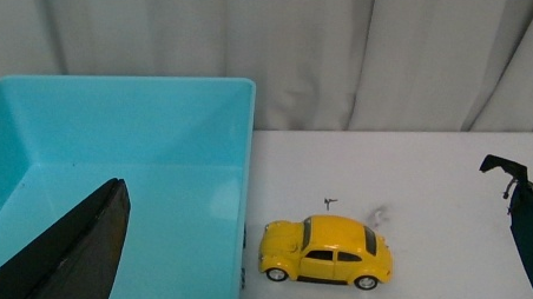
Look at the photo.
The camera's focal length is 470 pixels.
**Vertically in the frame, which direction is the toy @ x=334, y=250 from the teal box @ x=40, y=140: down or up?
1) down
2) up**
1

**Does the toy @ x=334, y=250 have a width larger than 8.2 centimetres?
1) No
2) Yes**
1

**Is the teal box @ x=40, y=140 positioned on the right or on the left of the toy @ x=334, y=250, as seen in the image?
1) right
2) left**
2

